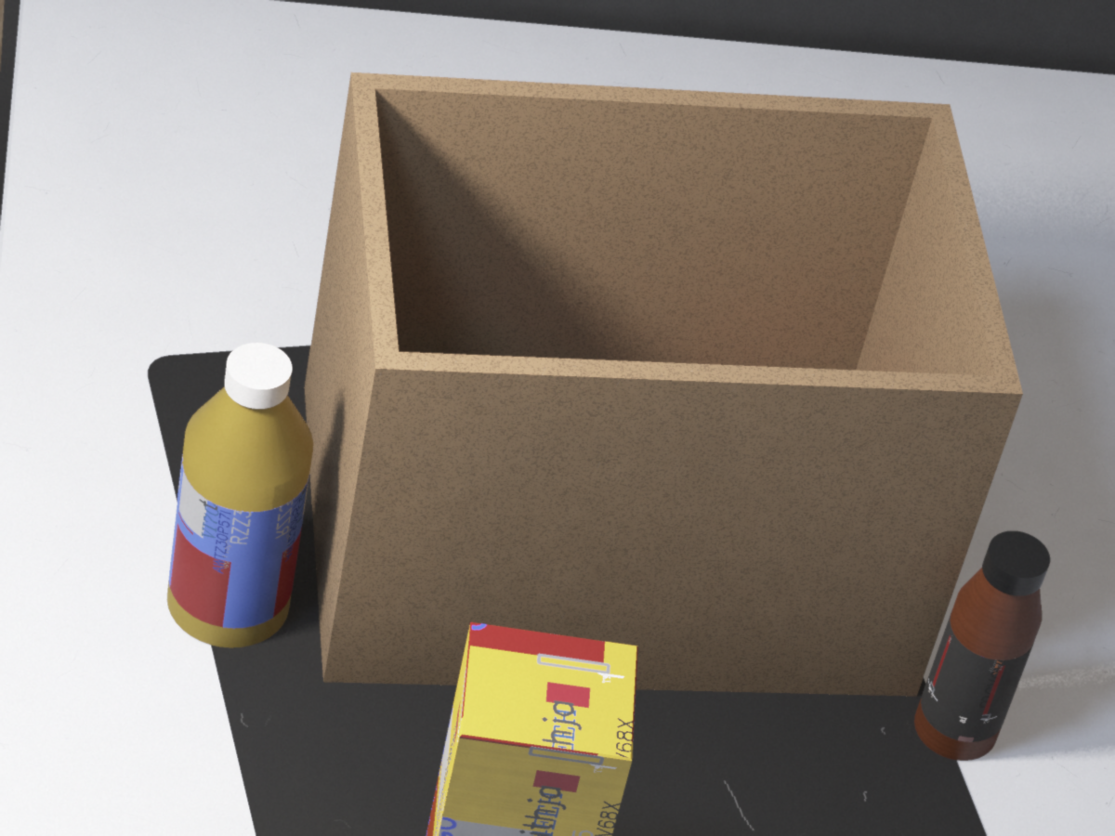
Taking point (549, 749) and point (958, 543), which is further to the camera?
point (958, 543)

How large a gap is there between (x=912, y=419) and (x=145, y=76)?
0.588 m

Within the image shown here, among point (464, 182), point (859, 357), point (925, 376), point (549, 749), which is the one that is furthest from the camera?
point (859, 357)

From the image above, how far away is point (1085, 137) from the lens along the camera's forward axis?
214.5 centimetres

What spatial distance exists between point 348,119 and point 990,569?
1.235ft

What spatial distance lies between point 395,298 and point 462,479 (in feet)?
0.662

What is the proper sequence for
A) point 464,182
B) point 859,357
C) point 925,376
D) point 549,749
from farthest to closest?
point 859,357
point 464,182
point 925,376
point 549,749

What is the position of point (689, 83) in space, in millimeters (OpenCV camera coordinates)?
(78, -197, 2124)

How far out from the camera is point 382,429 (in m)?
1.639

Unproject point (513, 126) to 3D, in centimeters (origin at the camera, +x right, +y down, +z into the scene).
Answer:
(-2.2, -14.2, 176.7)

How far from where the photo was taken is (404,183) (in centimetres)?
178.8

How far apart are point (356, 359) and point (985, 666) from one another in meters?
0.339

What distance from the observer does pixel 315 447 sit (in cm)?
184.0

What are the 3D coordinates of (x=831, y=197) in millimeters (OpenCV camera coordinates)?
(138, -111, 1823)

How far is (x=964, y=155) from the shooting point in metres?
2.116

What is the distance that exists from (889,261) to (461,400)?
1.053 feet

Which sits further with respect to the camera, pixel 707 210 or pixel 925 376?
pixel 707 210

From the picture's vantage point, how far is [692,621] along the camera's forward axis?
176.0cm

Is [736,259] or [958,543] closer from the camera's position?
[958,543]

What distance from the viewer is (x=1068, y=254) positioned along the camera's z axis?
2.070 m

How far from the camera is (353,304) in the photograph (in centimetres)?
170.1

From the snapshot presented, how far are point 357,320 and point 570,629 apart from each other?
0.192 m

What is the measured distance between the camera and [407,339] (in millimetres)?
1868
